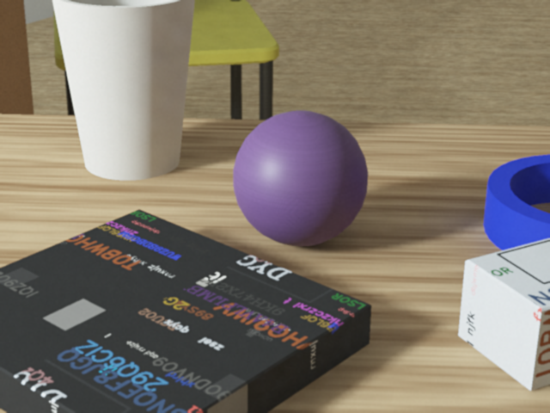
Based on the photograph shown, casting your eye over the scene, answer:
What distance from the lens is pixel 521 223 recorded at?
20.20 inches

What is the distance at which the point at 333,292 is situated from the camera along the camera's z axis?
0.448 meters

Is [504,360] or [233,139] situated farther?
[233,139]

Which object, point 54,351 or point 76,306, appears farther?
point 76,306

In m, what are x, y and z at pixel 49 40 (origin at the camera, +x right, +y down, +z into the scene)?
(-0.802, -0.591, 3.776)

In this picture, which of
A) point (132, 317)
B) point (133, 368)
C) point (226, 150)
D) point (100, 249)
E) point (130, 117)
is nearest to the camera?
point (133, 368)

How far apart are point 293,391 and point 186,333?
0.155 feet

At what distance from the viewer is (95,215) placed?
56.2 cm

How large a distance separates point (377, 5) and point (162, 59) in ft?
12.474

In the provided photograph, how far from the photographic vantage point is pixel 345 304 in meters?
0.439

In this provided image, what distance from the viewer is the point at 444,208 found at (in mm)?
574

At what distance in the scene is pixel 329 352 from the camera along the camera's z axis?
42.5 cm

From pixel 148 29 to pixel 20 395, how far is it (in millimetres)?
238

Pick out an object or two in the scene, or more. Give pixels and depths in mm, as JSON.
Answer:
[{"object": "ball", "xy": [300, 178], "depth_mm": 491}]

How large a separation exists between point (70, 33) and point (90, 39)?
0.046 feet

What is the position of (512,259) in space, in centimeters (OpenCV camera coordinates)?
(9.8, 2.2, 44.0)

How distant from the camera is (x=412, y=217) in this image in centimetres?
56.4

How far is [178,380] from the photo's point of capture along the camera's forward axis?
387mm
